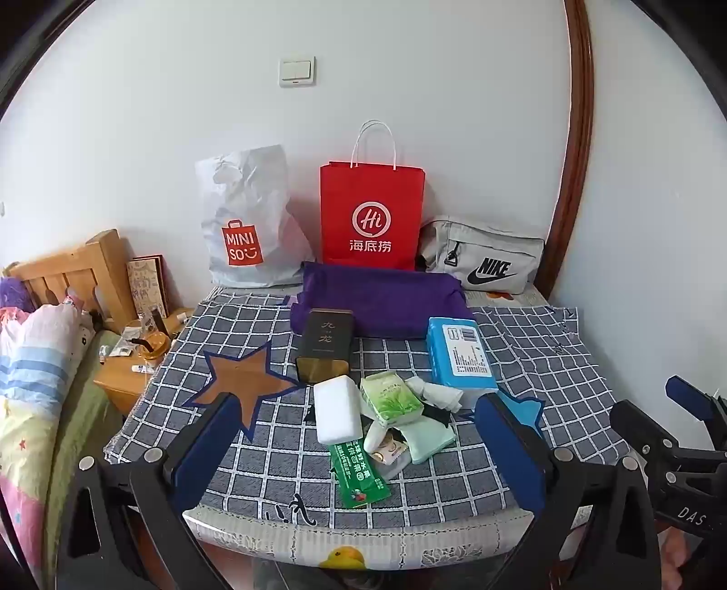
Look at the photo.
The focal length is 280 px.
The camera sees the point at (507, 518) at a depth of 24.8 cm.
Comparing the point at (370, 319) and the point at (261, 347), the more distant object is the point at (370, 319).
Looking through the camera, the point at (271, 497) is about 27.1 cm away.
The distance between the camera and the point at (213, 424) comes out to 8.4 cm.
